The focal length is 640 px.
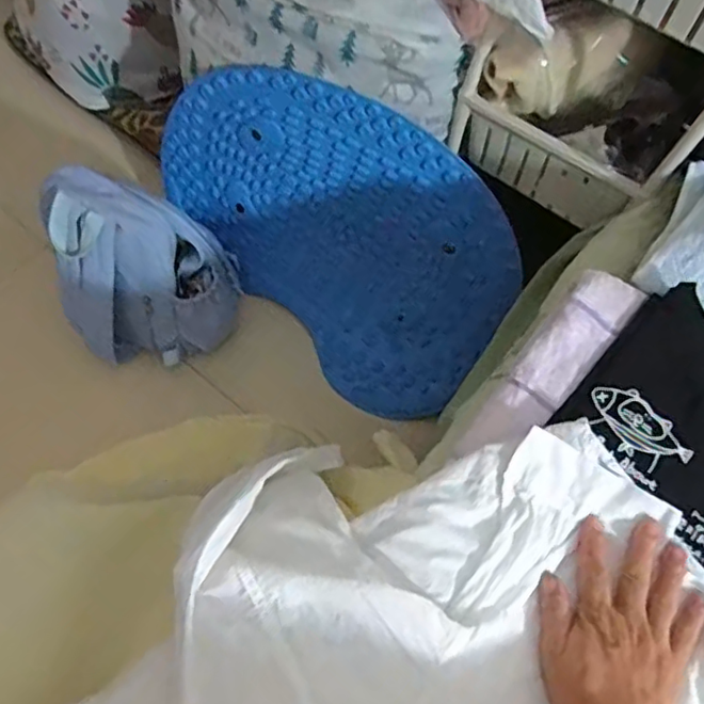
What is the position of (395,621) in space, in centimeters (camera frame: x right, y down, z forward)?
(2.8, 17.7, 41.9)

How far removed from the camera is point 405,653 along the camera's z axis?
41.6cm

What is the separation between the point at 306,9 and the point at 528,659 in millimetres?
718

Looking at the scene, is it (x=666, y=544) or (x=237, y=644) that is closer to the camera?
(x=237, y=644)

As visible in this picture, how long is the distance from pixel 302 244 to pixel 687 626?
2.614 ft

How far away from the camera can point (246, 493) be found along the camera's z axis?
47.4 cm

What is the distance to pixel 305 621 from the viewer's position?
0.419m

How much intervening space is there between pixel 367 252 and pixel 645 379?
54.7 cm

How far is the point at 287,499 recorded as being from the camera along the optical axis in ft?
1.641

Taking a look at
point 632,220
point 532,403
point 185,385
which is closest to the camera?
point 532,403

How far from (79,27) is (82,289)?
23.02 inches

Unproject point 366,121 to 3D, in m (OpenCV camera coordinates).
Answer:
(0.019, -0.303, 0.837)

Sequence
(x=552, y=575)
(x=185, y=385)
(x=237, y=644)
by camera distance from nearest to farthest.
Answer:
(x=237, y=644), (x=552, y=575), (x=185, y=385)

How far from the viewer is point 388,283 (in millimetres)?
1032

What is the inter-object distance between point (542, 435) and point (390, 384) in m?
0.566

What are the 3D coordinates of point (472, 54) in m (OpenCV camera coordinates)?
(0.142, -0.350, 0.753)

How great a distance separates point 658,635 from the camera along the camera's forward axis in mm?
460

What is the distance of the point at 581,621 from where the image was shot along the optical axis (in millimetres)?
470

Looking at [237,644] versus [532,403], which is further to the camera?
[532,403]

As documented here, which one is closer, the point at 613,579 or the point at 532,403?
the point at 613,579

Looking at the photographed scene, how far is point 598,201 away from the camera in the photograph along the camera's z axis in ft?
2.582

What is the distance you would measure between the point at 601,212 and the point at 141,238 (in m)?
0.619

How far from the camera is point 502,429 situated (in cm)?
55.6
